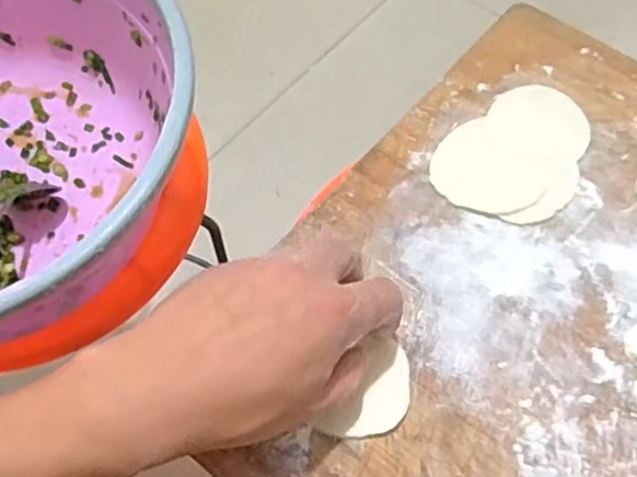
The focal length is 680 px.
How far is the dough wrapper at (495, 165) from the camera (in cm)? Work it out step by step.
Edges: (445, 137), (532, 204)
Real span ≈ 7.0 cm
Apparent span = √((532 − 445)² + (204 − 137)²) = 110 px
Depth = focal length × real span / apparent span = 680 × 7.0 / 110 = 43.3 cm
